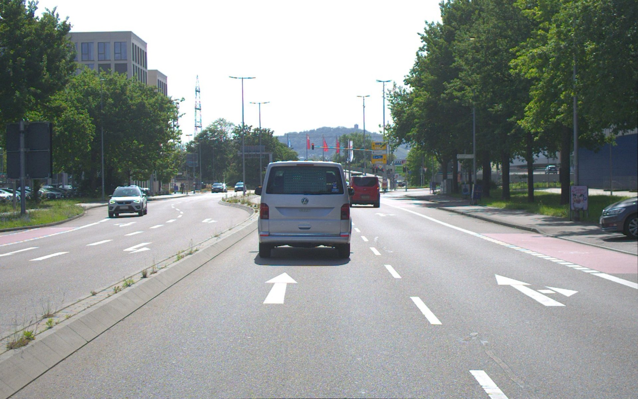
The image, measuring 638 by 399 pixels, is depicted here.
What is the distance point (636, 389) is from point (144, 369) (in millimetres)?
3883

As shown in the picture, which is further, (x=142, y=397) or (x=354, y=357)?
(x=354, y=357)

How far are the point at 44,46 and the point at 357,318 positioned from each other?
47.1m

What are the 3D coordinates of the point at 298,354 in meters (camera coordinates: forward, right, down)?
(10.16, -0.16, 1.41)

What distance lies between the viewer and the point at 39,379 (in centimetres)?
858

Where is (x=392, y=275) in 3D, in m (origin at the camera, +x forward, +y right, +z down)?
(19.47, 1.30, 1.35)

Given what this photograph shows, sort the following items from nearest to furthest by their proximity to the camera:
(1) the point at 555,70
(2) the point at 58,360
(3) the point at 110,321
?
(2) the point at 58,360, (3) the point at 110,321, (1) the point at 555,70

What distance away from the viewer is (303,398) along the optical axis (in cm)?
815

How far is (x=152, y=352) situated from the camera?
403 inches

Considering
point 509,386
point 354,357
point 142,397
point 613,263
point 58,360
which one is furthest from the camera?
point 613,263

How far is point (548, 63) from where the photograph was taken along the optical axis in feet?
130

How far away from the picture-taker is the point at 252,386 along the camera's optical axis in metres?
8.64

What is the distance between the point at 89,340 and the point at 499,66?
176ft

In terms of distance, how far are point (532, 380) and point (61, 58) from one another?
52.7 meters

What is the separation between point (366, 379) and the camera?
29.5 feet

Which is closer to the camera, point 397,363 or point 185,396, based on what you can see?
point 185,396

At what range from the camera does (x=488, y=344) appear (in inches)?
436

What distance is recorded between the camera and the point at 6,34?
5772 centimetres

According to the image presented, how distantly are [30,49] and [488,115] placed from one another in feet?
98.0

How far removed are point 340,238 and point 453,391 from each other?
13.2m

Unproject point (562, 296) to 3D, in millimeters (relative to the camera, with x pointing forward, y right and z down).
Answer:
(15872, 3418, 1397)

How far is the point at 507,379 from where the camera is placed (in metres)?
9.03

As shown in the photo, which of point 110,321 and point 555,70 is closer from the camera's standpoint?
point 110,321
